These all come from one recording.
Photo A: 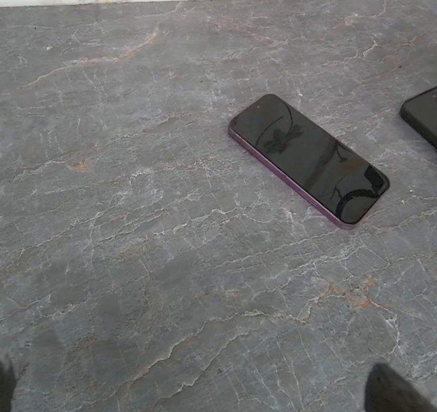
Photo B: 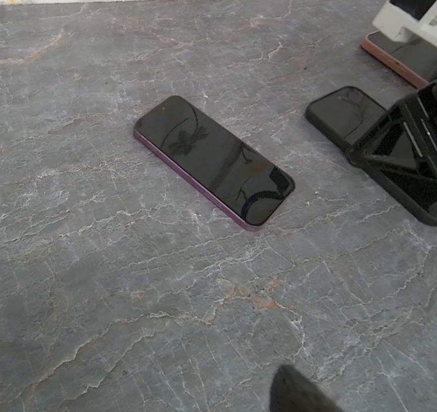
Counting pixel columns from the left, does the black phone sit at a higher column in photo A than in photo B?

yes

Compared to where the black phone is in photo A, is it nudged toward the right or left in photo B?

left

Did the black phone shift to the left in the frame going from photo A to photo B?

yes

